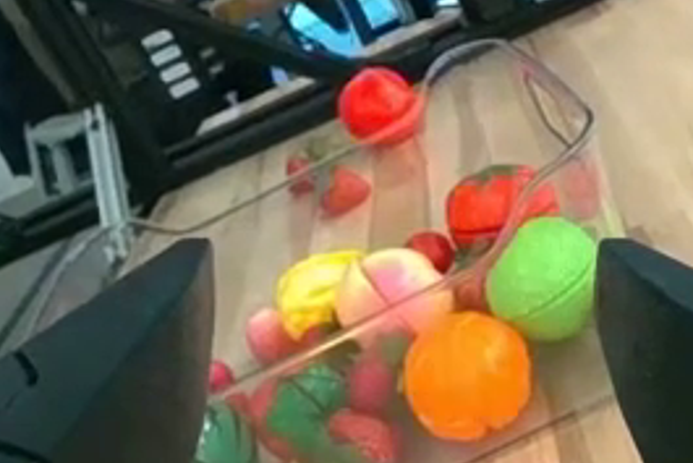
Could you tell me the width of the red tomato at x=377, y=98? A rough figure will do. Probably around 6 centimetres.
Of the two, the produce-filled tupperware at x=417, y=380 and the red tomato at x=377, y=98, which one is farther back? The red tomato lies farther out.
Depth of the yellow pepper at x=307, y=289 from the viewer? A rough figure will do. 38 centimetres, roughly.
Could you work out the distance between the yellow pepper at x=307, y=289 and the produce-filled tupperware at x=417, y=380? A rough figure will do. The distance is about 8 centimetres.
